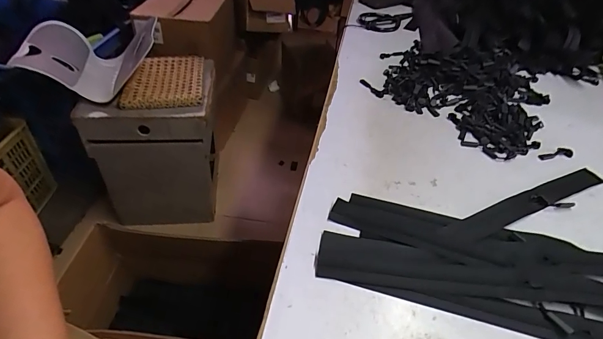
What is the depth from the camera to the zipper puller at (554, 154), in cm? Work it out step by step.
Edge pixels: (538, 155), (573, 152)
Actual size parallel to the image plane ≈ 5.4 cm
Size in the image = √((573 − 538)² + (155 − 152)²) = 35 px
Focal length ≈ 370 px
Depth = focal length × actual size / size in the image = 370 × 5.4 / 35 = 57.1 cm
